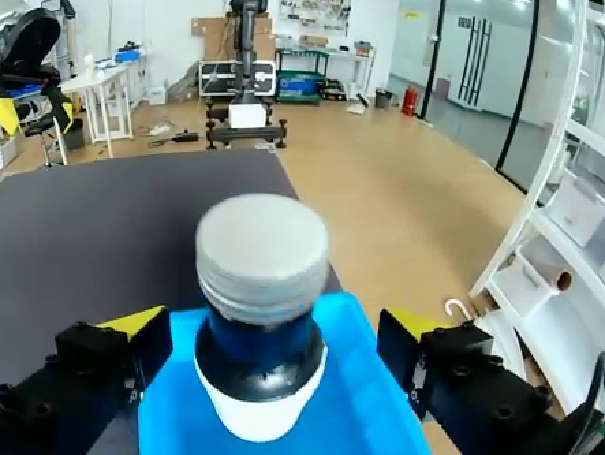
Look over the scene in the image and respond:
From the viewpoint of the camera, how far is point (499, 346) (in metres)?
0.927

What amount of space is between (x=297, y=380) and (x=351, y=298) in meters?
0.129

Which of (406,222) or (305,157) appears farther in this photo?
(305,157)

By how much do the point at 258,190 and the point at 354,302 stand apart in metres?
0.298

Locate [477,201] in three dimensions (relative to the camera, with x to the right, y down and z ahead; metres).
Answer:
(1.466, -0.197, 2.097)

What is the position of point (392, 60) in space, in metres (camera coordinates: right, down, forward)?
(1.587, -2.825, 4.191)

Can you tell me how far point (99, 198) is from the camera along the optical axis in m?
0.401

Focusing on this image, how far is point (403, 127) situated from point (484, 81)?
1288mm

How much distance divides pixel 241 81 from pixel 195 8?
205.6 centimetres

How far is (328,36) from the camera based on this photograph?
367.9 centimetres

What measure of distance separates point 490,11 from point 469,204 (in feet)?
8.591

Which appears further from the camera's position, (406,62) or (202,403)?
(406,62)

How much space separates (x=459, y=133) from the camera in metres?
3.290

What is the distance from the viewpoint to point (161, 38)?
2.959 meters

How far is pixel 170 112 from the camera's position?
297.7 centimetres

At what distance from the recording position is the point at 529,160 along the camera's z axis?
2.341m

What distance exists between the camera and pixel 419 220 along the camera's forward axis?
1.815 m

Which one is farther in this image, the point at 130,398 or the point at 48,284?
the point at 48,284

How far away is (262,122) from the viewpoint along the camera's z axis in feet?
7.566

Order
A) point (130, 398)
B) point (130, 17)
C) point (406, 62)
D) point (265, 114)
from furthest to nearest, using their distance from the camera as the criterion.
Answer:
point (406, 62) > point (130, 17) > point (265, 114) > point (130, 398)

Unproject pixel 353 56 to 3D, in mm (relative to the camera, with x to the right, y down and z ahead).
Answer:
(799, -2572, 3789)

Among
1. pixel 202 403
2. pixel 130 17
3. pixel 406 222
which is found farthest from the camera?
pixel 130 17

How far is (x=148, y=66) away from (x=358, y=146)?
3.080 m
